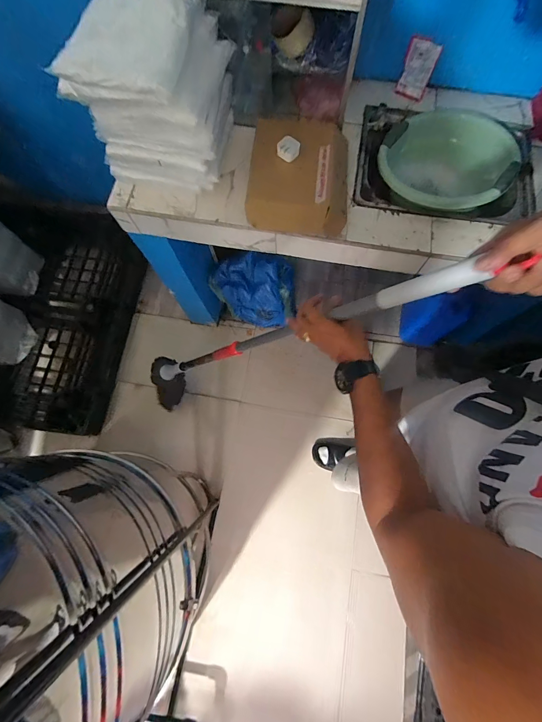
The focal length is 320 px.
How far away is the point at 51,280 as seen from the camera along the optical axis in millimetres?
1554

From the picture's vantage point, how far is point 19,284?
1437mm

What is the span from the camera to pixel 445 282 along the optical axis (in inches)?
15.20

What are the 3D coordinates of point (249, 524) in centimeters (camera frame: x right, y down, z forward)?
(-10.3, 83.6, 171.5)

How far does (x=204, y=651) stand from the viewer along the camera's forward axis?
1.32m

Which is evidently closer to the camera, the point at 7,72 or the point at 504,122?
the point at 504,122

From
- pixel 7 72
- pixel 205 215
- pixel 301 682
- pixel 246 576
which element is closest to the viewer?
pixel 205 215

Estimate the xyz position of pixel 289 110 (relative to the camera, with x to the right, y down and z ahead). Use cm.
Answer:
(5.3, -70.1, 86.0)

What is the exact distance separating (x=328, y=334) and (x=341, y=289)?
4.173ft

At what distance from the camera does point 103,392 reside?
1.57 metres

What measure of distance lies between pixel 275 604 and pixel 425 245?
1662 millimetres

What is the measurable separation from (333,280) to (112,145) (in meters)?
1.18

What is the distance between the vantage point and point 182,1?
0.60 metres

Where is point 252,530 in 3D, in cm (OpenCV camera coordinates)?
(-9.0, 87.0, 172.3)

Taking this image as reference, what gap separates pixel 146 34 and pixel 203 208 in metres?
0.33

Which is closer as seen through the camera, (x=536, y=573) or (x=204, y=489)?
(x=536, y=573)

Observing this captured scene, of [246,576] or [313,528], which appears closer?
[246,576]

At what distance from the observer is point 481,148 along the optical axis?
0.87m

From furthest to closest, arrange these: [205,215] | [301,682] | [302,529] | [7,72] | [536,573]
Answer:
[302,529]
[301,682]
[7,72]
[205,215]
[536,573]

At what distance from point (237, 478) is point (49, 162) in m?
1.74

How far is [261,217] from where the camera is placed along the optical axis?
2.440 feet

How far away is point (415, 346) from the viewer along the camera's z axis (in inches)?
60.20

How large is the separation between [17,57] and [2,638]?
1659 millimetres
